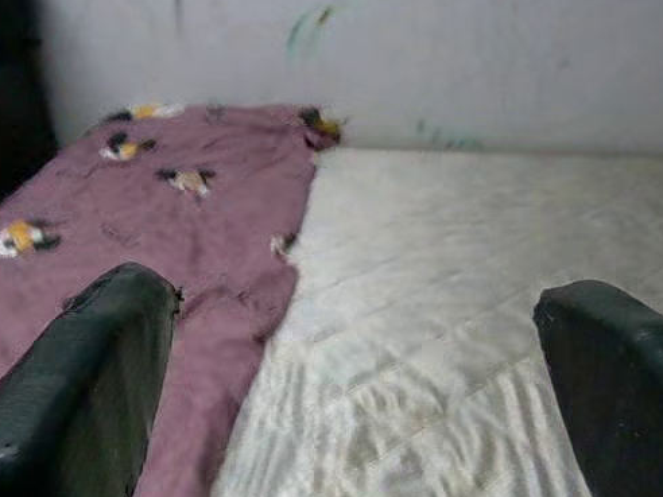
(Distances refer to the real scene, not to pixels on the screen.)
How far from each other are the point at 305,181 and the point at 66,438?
112.5 cm

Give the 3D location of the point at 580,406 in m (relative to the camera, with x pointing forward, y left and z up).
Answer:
(0.089, -0.040, -0.026)

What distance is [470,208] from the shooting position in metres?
1.083

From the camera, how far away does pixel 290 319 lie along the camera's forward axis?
77.3 centimetres

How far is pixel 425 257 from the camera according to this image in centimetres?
91.9

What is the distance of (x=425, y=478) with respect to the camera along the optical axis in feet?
1.791

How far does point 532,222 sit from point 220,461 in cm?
72.7

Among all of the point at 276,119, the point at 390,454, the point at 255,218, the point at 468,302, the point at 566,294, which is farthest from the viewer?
the point at 276,119

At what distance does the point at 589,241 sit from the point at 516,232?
0.121 meters

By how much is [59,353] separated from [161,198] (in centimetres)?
104.2

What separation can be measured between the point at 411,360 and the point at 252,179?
589 millimetres

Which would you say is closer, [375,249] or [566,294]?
[566,294]

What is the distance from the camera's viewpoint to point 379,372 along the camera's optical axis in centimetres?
68.0

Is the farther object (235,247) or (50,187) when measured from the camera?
(50,187)

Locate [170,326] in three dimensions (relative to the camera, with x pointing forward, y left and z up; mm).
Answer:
(99, 29, -14)

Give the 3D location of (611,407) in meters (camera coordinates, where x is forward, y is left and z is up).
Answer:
(0.079, -0.040, -0.023)

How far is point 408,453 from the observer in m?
0.574

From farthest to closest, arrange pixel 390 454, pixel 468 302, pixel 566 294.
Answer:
pixel 468 302 > pixel 390 454 > pixel 566 294

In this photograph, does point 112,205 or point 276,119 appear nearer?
point 112,205

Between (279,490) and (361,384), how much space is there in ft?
0.568

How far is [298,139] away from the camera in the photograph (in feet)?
4.282

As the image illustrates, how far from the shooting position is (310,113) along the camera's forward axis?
1.334 metres

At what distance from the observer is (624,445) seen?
0.250 feet
